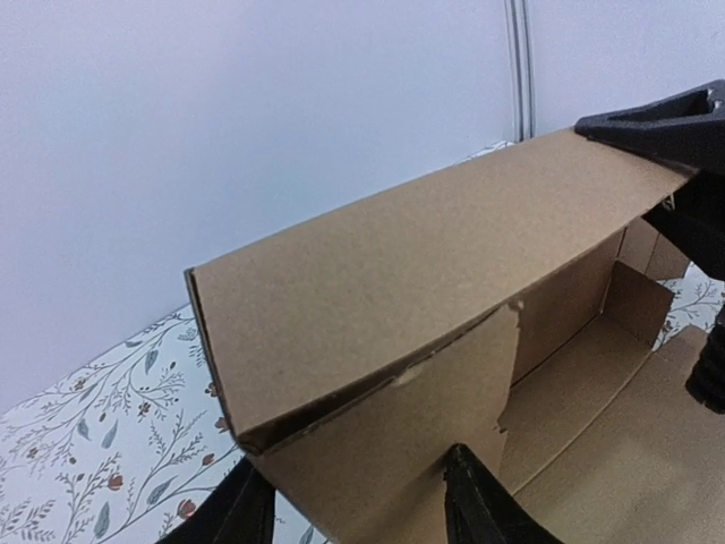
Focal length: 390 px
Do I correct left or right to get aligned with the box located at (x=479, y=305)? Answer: Should be right.
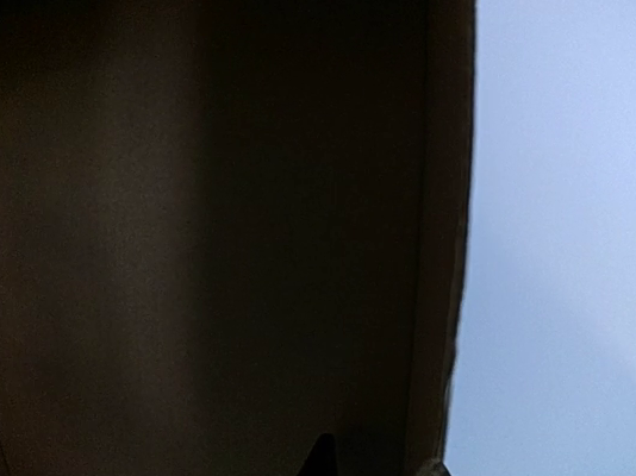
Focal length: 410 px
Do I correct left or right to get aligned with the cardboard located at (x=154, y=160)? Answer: Should be left.
